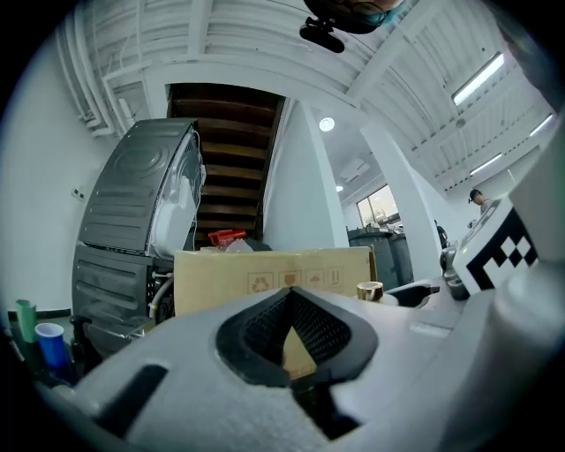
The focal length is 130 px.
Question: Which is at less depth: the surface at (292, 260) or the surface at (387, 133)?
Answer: surface at (292, 260)

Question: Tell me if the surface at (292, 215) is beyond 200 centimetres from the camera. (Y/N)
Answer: N.

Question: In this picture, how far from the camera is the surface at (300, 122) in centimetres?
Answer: 101.0

